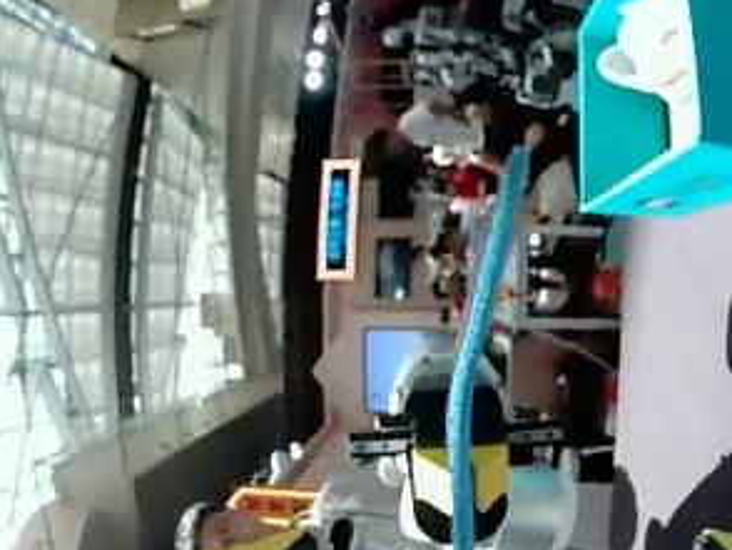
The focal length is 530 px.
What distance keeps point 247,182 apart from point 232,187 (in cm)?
20.6

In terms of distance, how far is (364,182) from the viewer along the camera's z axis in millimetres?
6926

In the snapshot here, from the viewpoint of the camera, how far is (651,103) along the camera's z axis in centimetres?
67.6

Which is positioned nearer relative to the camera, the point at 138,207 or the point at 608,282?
the point at 608,282

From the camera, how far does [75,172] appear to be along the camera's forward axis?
5027 millimetres

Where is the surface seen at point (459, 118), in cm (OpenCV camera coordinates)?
(58.5, -107.1, 341.8)

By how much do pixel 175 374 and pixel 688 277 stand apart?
6.205m

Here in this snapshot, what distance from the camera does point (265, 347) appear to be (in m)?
7.119

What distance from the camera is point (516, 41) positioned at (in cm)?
394.6

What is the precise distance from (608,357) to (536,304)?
0.609 m

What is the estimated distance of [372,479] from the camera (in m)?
1.269

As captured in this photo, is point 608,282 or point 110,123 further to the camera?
point 110,123

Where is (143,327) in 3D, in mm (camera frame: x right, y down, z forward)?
(-2616, 505, 5693)

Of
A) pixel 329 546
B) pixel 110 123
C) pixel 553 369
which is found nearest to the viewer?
pixel 329 546

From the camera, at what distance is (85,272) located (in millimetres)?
5109

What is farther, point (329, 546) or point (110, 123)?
point (110, 123)

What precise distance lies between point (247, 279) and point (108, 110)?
9.463ft

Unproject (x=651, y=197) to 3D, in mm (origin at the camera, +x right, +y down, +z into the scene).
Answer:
(327, -100, 547)

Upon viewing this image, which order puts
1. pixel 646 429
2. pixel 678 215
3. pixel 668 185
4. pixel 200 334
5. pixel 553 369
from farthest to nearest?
pixel 200 334, pixel 553 369, pixel 646 429, pixel 678 215, pixel 668 185

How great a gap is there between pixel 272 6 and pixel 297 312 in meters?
4.102

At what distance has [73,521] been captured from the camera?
407.8 centimetres

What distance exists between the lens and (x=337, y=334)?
7.227 m

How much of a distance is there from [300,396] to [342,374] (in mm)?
706
